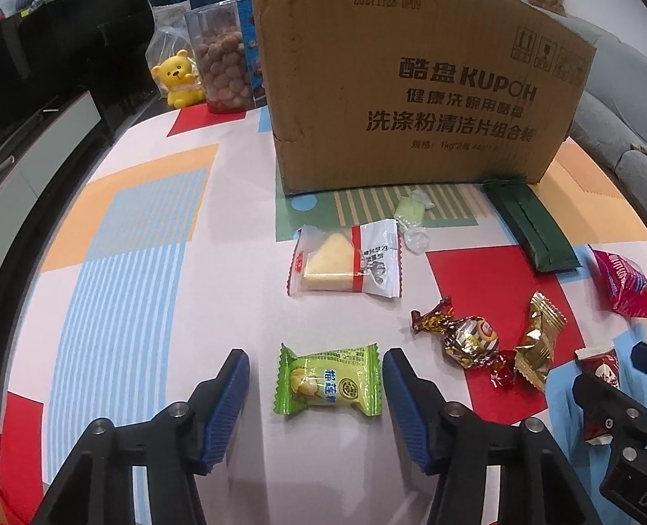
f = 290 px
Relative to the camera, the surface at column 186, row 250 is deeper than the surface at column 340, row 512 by 3 in.
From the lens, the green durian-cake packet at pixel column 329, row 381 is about 4 in away.
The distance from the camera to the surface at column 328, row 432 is 4 in.
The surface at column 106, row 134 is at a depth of 46 in.
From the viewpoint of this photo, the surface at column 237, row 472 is 4 in away.
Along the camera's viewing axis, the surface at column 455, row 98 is 5 in out.
